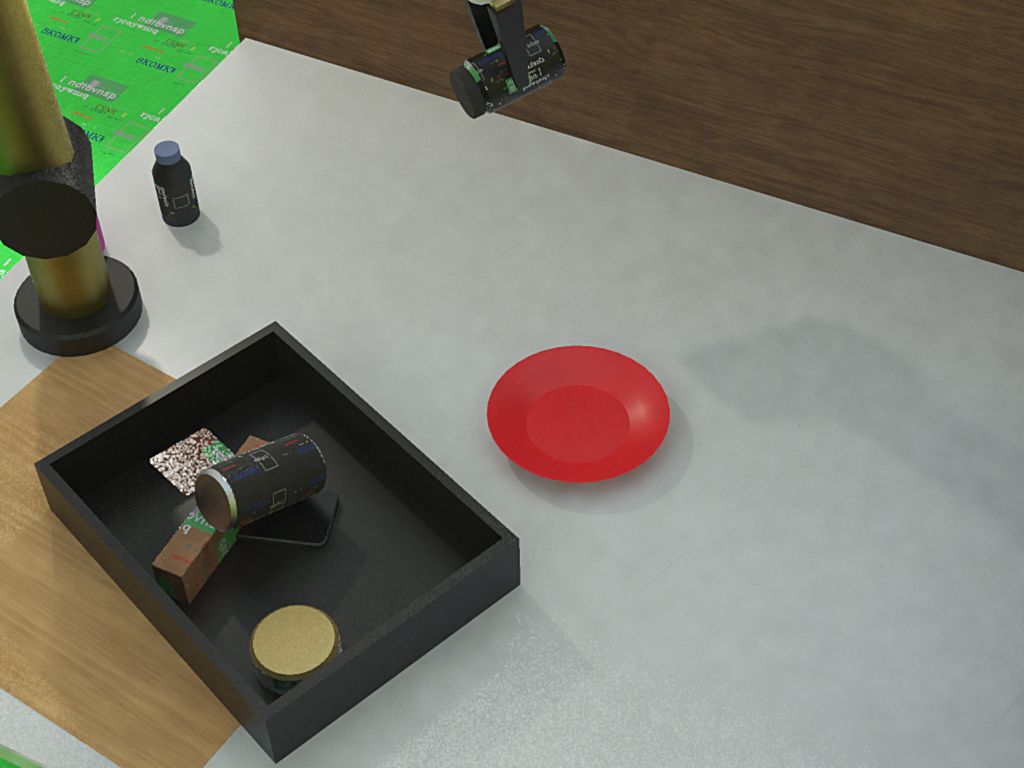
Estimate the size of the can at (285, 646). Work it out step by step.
Actual size ~ 8.6 cm
Edge pixels: (254, 669), (329, 616)
Size in pixels = sqrt((329 - 254)**2 + (669 - 616)**2) = 92 px
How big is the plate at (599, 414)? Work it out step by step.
Actual size ~ 19.6 cm
Edge pixels: (486, 414), (669, 414)
Size in pixels = 669 - 486 = 183 px
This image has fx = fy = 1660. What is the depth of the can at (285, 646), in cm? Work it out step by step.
Depth = focal length * actual size / size in pixels = 1660 * 8.6 / 92 = 155.2 cm
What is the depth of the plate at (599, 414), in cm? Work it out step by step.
Depth = focal length * actual size / size in pixels = 1660 * 19.6 / 183 = 177.8 cm
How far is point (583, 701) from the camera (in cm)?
156.0
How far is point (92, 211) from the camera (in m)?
1.743
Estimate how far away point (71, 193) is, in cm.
172.0
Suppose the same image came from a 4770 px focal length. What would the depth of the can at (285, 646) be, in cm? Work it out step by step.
Depth = focal length * actual size / size in pixels = 4770 * 8.6 / 92 = 445.9 cm
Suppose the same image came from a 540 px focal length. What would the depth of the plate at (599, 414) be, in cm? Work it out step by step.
Depth = focal length * actual size / size in pixels = 540 * 19.6 / 183 = 57.8 cm
